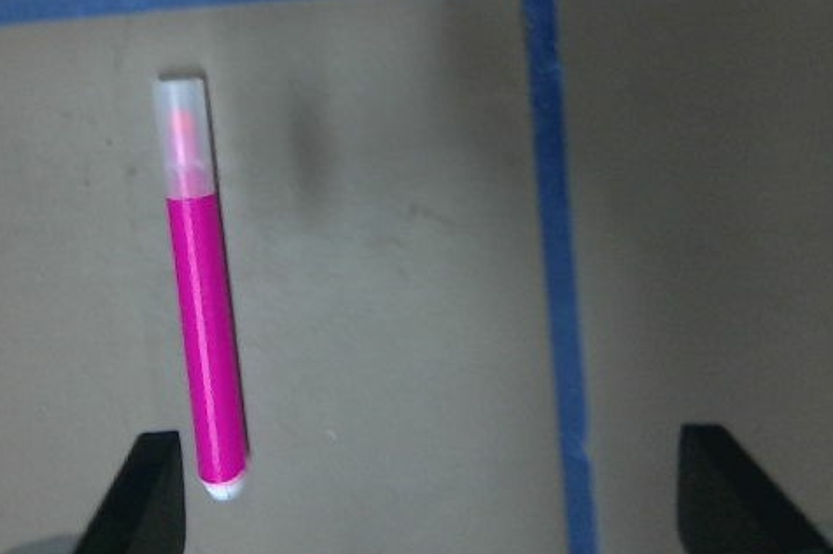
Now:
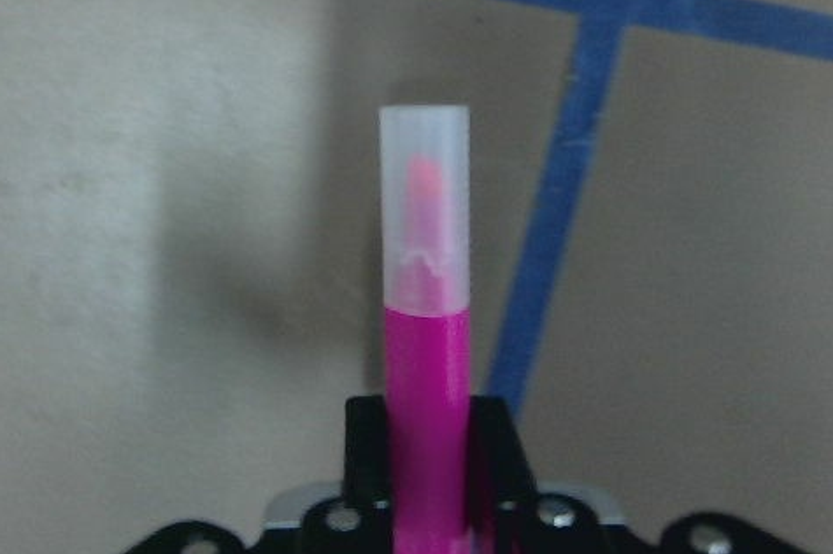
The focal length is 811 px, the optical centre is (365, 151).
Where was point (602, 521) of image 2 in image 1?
on the gripper
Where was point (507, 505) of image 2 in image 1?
on the gripper
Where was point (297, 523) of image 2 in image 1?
on the gripper
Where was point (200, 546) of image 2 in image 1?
on the gripper
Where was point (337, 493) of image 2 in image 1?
on the gripper
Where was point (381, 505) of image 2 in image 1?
on the gripper
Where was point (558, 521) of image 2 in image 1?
on the gripper
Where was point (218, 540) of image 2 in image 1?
on the gripper
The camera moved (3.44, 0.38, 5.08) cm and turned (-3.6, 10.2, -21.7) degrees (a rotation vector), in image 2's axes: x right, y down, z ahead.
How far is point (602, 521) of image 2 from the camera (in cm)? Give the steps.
Match in image 1: it moves with the camera, so can't triangulate
Depth: about 11.3 cm
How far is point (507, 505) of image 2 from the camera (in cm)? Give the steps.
Match in image 1: it moves with the camera, so can't triangulate
Depth: about 12.0 cm
